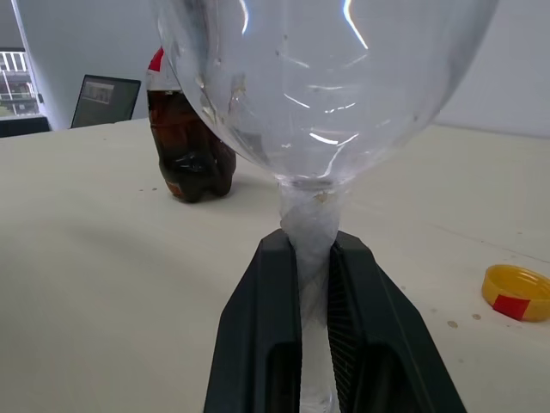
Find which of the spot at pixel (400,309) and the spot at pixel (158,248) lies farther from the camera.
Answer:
spot at pixel (158,248)
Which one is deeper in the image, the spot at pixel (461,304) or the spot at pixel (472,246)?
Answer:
spot at pixel (472,246)
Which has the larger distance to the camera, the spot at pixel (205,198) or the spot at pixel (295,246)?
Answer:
spot at pixel (205,198)
